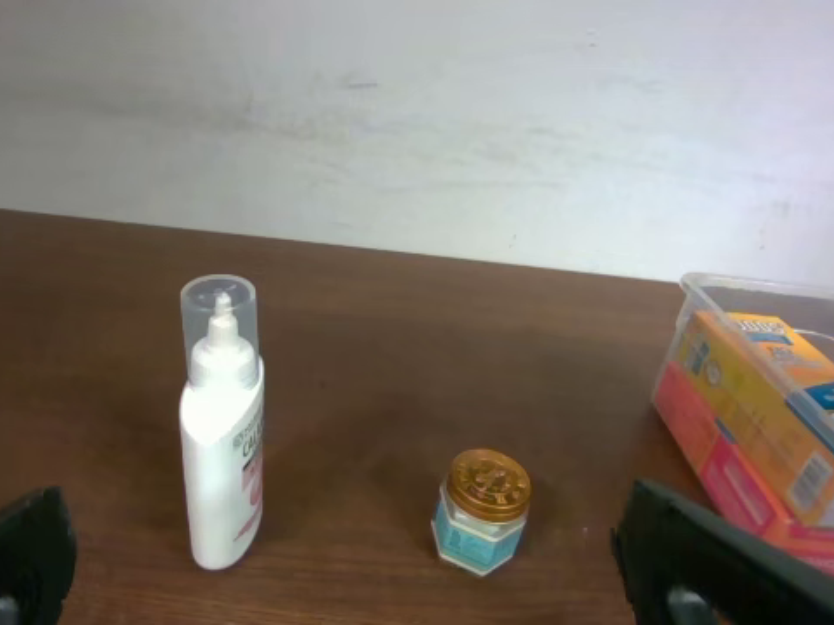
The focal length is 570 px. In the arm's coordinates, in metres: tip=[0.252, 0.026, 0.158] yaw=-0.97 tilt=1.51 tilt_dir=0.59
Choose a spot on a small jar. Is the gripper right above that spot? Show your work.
Small jar: at (478, 521)
Spot straight below the gripper: below the image
Error right in the image ≈ 0.075 m
Error up in the image ≈ 0.117 m
Image right, in the arm's axes = (cos(yaw), sin(yaw)) = (cos(-0.97), sin(-0.97)) = (0.565, -0.825)
Image up, in the arm's axes = (-sin(yaw), cos(yaw)) = (0.825, 0.565)
Move = error right × image right + error up × image up = 0.075 × (0.565, -0.825) + 0.117 × (0.825, 0.565) = (0.139, 0.004) m
Target = tip + move = (0.252, 0.026) + (0.139, 0.004) = (0.391, 0.030) m
Distance to move = √(0.139² + 0.004²) = 0.139 m
Lined up (within 0.02 m)? 0.139 ≥ 0.02, so no
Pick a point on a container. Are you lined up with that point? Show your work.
Container: at (779, 391)
Spot straight below the gripper: below the image
Error right in the image ≈ 0.241 m
Error up in the image ≈ 0.175 m
Image right, in the arm's axes = (cos(yaw), sin(yaw)) = (cos(-0.97), sin(-0.97)) = (0.565, -0.825)
Image up, in the arm's axes = (-sin(yaw), cos(yaw)) = (0.825, 0.565)
Move = error right × image right + error up × image up = 0.241 × (0.565, -0.825) + 0.175 × (0.825, 0.565) = (0.281, -0.100) m
Target = tip + move = (0.252, 0.026) + (0.281, -0.100) = (0.533, -0.074) m
Distance to move = √(0.281² + (-0.100)²) = 0.298 m
Lined up (within 0.02 m)? 0.298 ≥ 0.02, so no
